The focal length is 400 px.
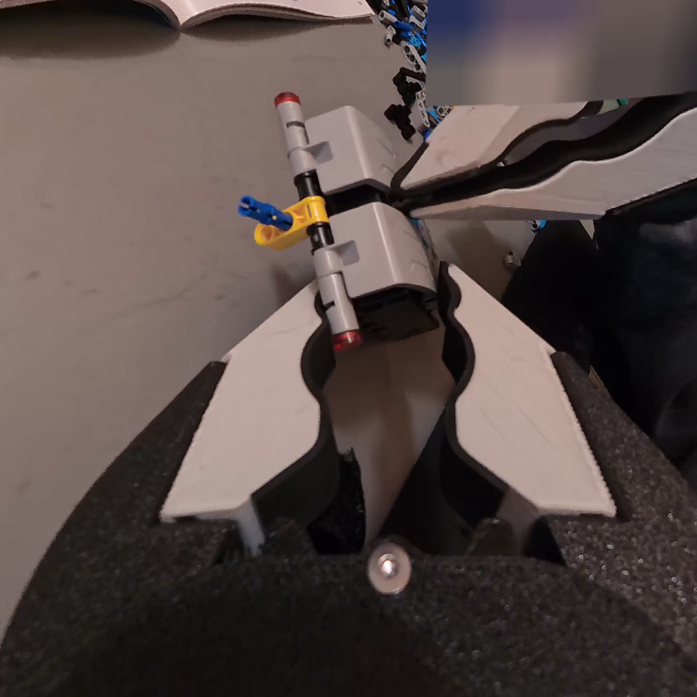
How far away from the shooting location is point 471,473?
0.231 feet

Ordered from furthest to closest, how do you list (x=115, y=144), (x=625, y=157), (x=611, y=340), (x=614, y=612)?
(x=611, y=340) → (x=115, y=144) → (x=625, y=157) → (x=614, y=612)

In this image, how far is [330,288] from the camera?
4.19 inches

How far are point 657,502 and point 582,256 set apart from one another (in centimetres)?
36.9

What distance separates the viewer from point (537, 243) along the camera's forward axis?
0.346m

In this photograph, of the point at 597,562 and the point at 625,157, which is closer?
the point at 597,562

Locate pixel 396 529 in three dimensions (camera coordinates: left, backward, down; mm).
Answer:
(-21, -176, 74)

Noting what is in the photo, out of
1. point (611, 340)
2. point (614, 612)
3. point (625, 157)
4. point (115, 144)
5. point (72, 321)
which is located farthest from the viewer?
point (611, 340)

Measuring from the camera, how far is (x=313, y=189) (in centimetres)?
11.3

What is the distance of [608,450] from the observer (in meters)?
0.069

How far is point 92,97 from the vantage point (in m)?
0.152

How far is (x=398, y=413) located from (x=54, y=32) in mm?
205

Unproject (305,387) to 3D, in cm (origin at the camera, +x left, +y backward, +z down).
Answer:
(0.8, -8.7, 0.7)

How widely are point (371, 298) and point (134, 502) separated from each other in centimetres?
6.7

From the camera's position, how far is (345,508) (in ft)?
0.547

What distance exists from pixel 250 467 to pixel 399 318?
0.072 meters

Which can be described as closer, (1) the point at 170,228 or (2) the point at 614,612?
(2) the point at 614,612

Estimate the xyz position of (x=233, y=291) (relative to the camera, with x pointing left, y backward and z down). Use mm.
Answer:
(45, -167, -24)

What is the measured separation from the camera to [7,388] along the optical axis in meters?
0.122

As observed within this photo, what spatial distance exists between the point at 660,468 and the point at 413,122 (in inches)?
11.71

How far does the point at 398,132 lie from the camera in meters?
0.272

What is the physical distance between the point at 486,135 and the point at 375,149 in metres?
0.033
